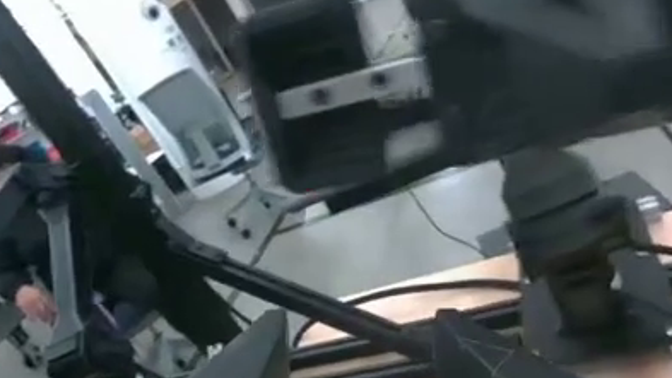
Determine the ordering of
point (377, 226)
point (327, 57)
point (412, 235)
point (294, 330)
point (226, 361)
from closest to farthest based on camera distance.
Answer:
point (226, 361)
point (327, 57)
point (294, 330)
point (412, 235)
point (377, 226)

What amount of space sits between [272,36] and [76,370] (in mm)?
646

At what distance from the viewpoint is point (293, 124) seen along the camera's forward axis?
192 millimetres

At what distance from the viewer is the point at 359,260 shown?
101.48 inches

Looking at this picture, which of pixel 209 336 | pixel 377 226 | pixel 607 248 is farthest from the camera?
pixel 377 226

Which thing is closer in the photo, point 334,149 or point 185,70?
point 334,149

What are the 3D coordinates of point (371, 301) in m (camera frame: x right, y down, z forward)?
(0.044, 0.143, 0.693)

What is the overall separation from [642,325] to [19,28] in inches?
22.62

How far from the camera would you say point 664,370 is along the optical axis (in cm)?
43.4

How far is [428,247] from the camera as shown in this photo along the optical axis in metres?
2.395

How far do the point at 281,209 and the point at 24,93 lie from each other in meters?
3.155

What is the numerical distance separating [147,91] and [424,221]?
1.819 metres

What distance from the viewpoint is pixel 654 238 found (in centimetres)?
56.1

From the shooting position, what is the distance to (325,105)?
0.185 meters

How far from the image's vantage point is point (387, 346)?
52.9 centimetres

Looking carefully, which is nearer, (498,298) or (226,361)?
(226,361)

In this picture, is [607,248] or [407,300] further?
[407,300]

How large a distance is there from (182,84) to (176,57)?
106.7 cm

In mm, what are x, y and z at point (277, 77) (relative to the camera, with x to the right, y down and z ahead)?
(-20, -37, 188)

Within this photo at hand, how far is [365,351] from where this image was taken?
1.984 ft

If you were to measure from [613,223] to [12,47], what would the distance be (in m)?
0.512

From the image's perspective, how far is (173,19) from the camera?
4181 mm

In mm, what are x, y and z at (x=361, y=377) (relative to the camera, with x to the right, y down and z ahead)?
(26, 198, 571)
